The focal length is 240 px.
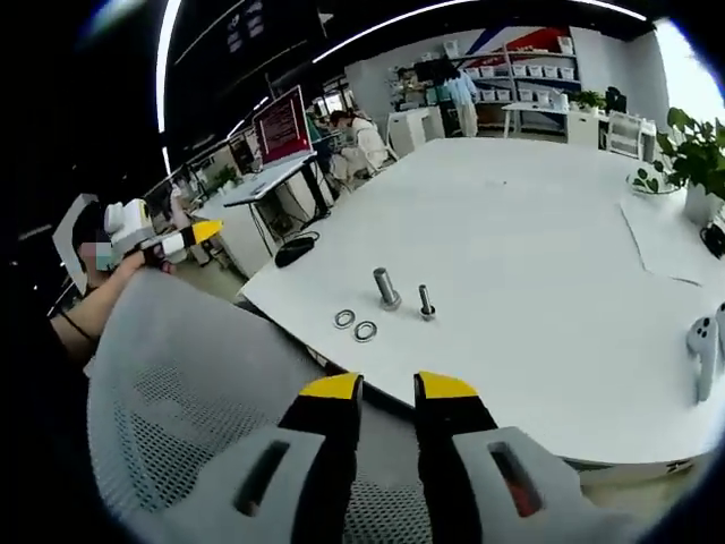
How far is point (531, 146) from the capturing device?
2.518 feet

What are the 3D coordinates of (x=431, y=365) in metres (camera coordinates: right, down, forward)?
(0.061, 0.118, 0.269)

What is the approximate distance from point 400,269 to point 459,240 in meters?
0.126

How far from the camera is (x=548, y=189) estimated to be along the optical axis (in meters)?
0.486

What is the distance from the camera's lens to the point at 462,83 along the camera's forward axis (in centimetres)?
303.4

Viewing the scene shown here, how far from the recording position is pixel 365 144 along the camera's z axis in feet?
7.034

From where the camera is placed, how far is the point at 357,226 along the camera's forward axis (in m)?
0.597

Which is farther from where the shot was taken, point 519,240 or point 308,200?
point 308,200

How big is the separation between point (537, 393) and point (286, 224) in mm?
2825

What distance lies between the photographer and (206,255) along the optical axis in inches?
115.23

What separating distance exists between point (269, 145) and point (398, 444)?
99.2cm

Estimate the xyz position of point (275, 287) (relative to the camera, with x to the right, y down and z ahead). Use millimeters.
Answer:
(-234, 42, 498)

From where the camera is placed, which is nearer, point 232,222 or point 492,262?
point 492,262

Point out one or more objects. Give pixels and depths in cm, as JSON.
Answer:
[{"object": "table", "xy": [545, 271], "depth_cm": 31.3}]

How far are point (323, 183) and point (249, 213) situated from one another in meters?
0.875

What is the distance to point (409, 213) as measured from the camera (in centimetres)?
56.8

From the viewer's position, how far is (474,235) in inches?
17.02

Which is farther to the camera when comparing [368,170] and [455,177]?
[368,170]
